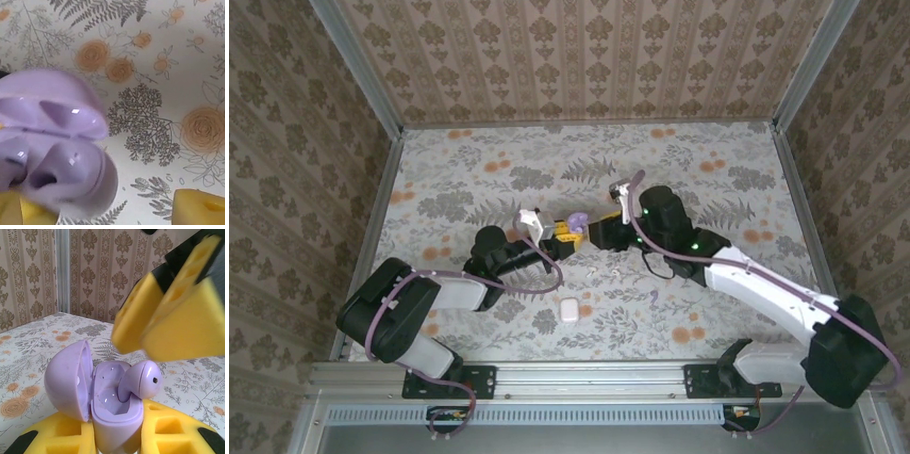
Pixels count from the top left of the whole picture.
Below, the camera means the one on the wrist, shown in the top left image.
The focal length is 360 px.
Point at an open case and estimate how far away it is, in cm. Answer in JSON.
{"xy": [45, 144], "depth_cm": 11.1}
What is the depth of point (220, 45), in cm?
32.8
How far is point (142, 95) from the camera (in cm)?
33.8
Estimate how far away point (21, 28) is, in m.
0.465
